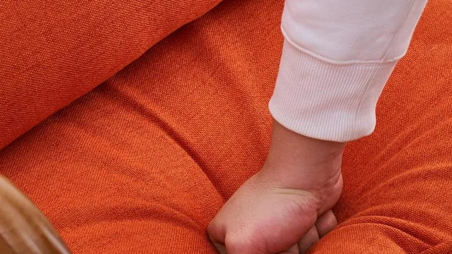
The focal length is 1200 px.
gripper aperture needed for the ribbed knit cuff at pixel (327, 95) in cm? Use a full sentence.
Measured across, the ribbed knit cuff at pixel (327, 95) comes to 8.3 centimeters.

Find the distance between the ribbed knit cuff at pixel (327, 95) and the camera. Measure in cm. Use a full sentence.
The camera depth at the ribbed knit cuff at pixel (327, 95) is 95.1 centimeters.

